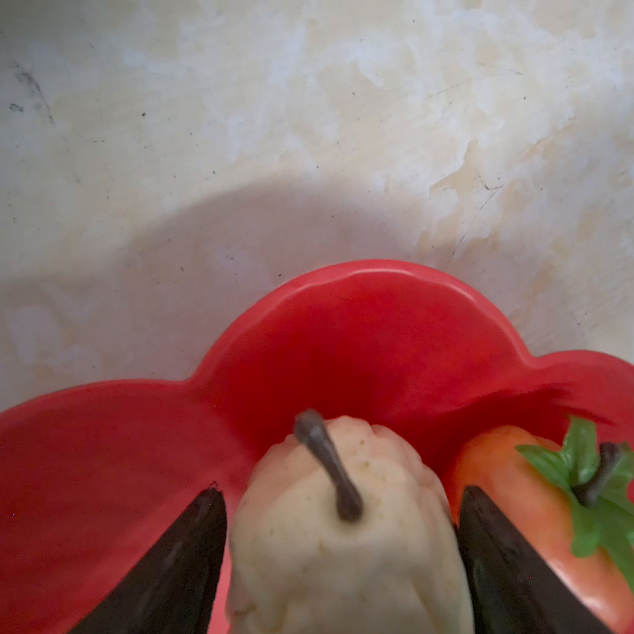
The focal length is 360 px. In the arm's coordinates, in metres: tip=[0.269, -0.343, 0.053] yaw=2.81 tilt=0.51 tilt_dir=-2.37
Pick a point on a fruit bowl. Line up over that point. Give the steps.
Fruit bowl: at (12, 534)
Spot straight below the gripper: (336, 511)
Gap right in the image ≈ -0.073 m
Gap up in the image ≈ 0.004 m
Image right, in the arm's axes = (cos(yaw), sin(yaw)) = (cos(2.81), sin(2.81)) = (-0.946, 0.326)
Image up, in the arm's axes = (-sin(yaw), cos(yaw)) = (-0.326, -0.946)
Move = gap right × image right + gap up × image up = -0.073 × (-0.946, 0.326) + 0.004 × (-0.326, -0.946) = (0.068, -0.028) m
New position = tip + move = (0.269, -0.343) + (0.068, -0.028) = (0.337, -0.371) m
Distance to move = √(0.068² + (-0.028)²) = 0.074 m
Lined up before moving (within 0.02 m)? 0.074 ≥ 0.02, so no
